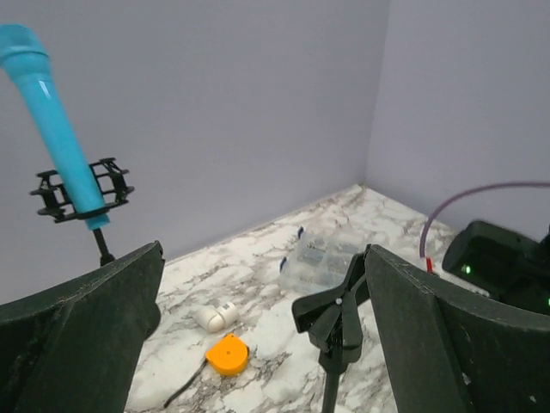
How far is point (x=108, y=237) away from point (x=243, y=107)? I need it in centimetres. approx 36.9cm
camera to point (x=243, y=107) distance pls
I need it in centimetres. I'd estimate 69.9cm.
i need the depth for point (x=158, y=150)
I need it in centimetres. It's about 62.4cm away.
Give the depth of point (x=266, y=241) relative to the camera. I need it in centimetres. Depth: 79.9cm.
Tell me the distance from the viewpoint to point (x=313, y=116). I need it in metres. Roughly 0.828m from the viewpoint.
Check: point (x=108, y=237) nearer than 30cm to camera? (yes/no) no
